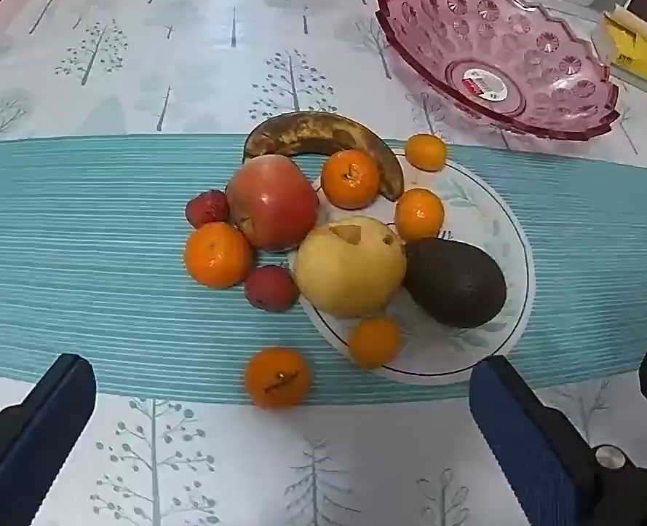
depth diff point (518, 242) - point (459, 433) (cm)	7.7
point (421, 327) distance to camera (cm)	31.7
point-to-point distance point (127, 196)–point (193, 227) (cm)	6.6
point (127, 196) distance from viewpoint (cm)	33.8
